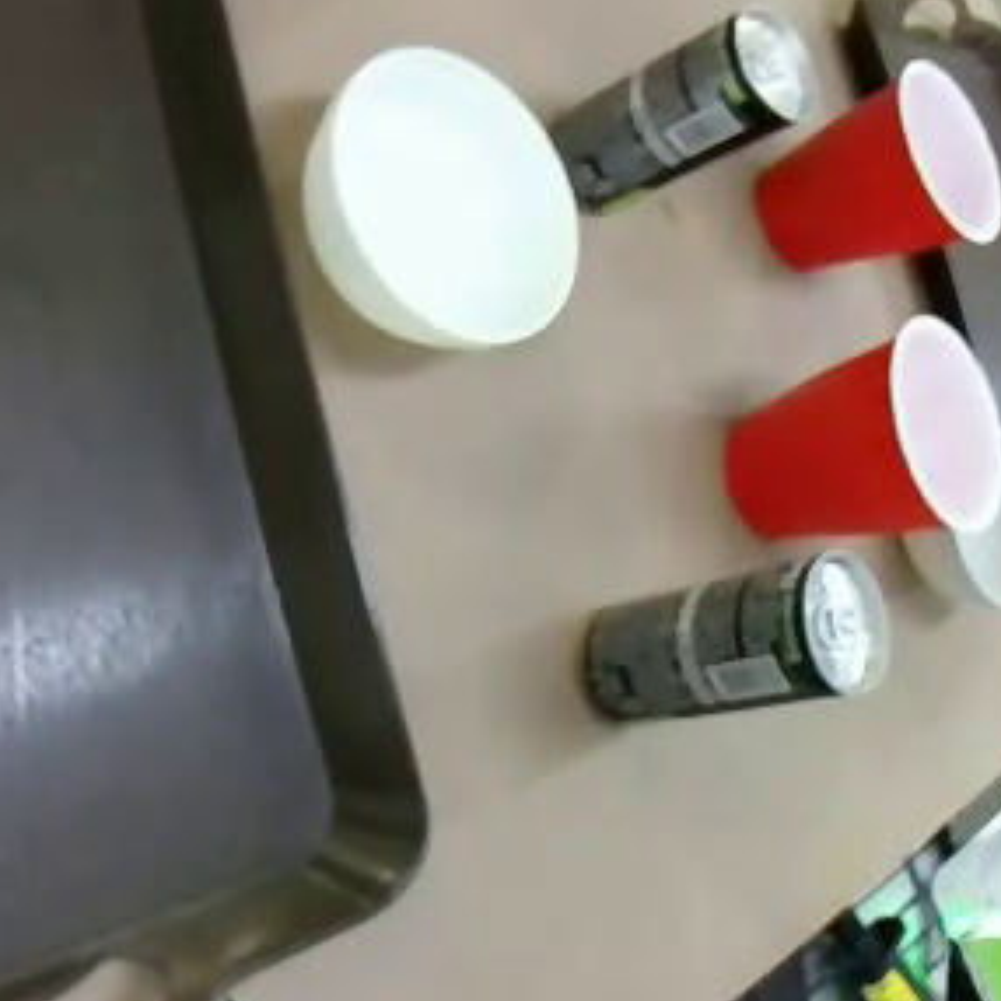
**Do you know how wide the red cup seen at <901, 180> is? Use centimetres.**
About 8.1cm.

